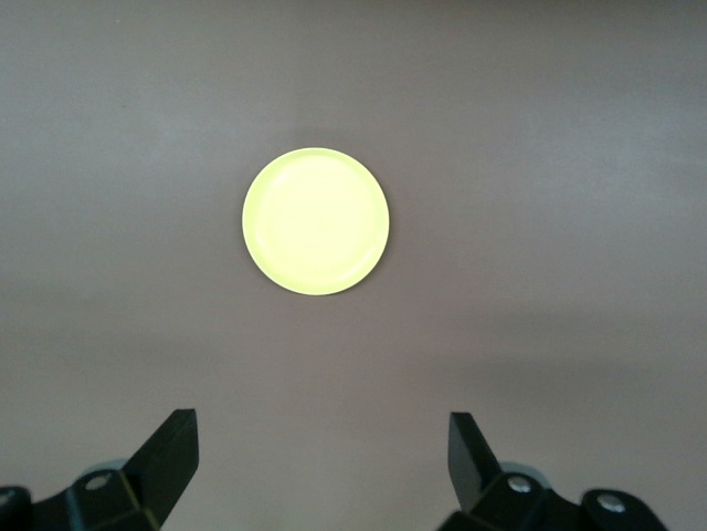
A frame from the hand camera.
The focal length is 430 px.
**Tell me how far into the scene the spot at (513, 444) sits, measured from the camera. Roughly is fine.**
The estimated depth of the spot at (513, 444) from the camera is 586 mm.

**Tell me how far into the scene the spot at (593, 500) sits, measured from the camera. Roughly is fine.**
The estimated depth of the spot at (593, 500) from the camera is 97 mm.

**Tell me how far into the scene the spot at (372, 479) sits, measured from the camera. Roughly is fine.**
The estimated depth of the spot at (372, 479) from the camera is 601 mm.

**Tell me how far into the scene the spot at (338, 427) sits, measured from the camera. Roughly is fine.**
The estimated depth of the spot at (338, 427) from the camera is 591 mm.

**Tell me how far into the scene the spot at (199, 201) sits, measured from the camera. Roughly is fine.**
The estimated depth of the spot at (199, 201) from the camera is 550 mm.

